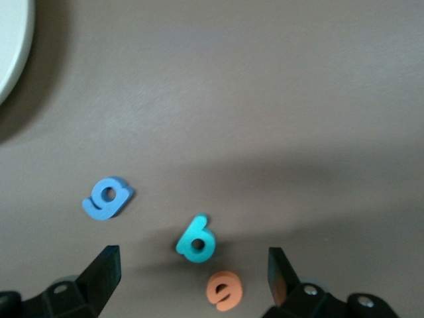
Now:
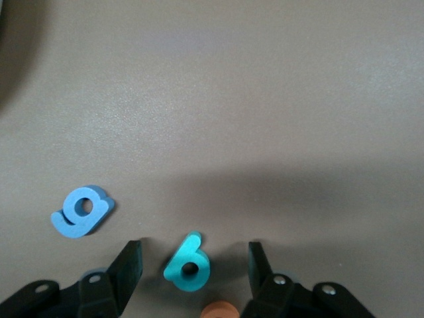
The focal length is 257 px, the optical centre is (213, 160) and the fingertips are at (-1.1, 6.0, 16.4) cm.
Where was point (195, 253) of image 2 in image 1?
[202, 231]
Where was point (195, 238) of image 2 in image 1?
[202, 219]
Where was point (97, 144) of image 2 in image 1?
[116, 141]
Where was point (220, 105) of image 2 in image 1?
[221, 104]
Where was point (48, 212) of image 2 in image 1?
[79, 199]
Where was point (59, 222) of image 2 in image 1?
[89, 208]
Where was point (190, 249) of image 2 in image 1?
[197, 228]
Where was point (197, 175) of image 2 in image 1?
[202, 166]
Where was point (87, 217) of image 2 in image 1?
[112, 203]
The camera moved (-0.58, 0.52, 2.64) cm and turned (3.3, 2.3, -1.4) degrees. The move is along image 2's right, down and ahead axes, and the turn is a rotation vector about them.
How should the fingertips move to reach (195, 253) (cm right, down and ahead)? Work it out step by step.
In image 1: (202, 231)
Lens distortion: small
With the camera's turn undone = (202, 231) rotated by (-3.3, -2.3, 1.4) degrees = (189, 247)
Disparity in x = 189 − 195 = -6 px, too small to triangulate
Depth by eye ≈ 15.1 cm
Right of the camera = (x − centre x) × depth / focal length = (195 − 213) × 15.1 / 257 = -1.1 cm
Down from the camera = (y − centre y) × depth / focal length = (253 − 160) × 15.1 / 257 = 5.5 cm
From the fingertips = (right, down, depth) − fingertips = (-1.1, 5.5, 15.1) − (-1.1, 6.0, 16.4) = (0.0, -0.5, -1.3) cm
Would the fingertips close on that exact spot? yes
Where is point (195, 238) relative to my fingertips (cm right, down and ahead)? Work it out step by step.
In image 1: (202, 219)
Lens distortion: small
With the camera's turn undone = (202, 219) rotated by (-3.3, -2.3, 1.4) degrees = (190, 235)
Disparity in x = 190 − 195 = -5 px, too small to triangulate
Depth by eye ≈ 15.2 cm
Right of the camera = (x − centre x) × depth / focal length = (195 − 213) × 15.2 / 257 = -1.1 cm
Down from the camera = (y − centre y) × depth / focal length = (238 − 160) × 15.2 / 257 = 4.6 cm
From the fingertips = (right, down, depth) − fingertips = (-1.1, 4.6, 15.2) − (-1.1, 6.0, 16.4) = (0.0, -1.4, -1.2) cm
Would the fingertips close on that exact spot? maybe
